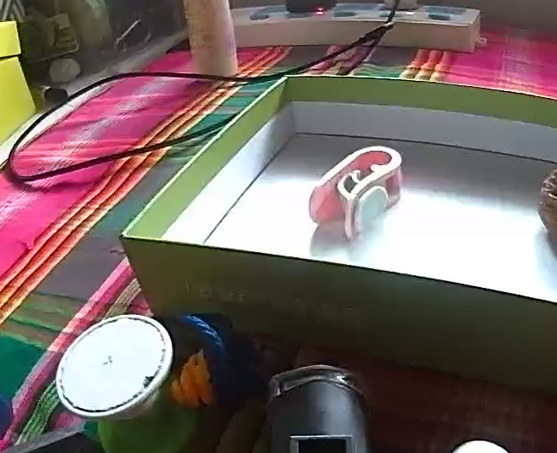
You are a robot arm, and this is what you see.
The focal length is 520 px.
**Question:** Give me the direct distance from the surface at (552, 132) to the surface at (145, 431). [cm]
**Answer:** about 21.9 centimeters

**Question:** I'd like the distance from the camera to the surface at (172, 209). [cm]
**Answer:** about 19.0 centimeters

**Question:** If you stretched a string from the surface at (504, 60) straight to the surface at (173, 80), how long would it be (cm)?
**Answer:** about 26.7 centimeters

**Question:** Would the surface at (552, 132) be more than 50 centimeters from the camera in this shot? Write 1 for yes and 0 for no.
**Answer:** 0

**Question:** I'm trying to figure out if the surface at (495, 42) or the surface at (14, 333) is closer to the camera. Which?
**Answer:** the surface at (14, 333)

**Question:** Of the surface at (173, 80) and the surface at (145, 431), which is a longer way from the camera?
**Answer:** the surface at (173, 80)

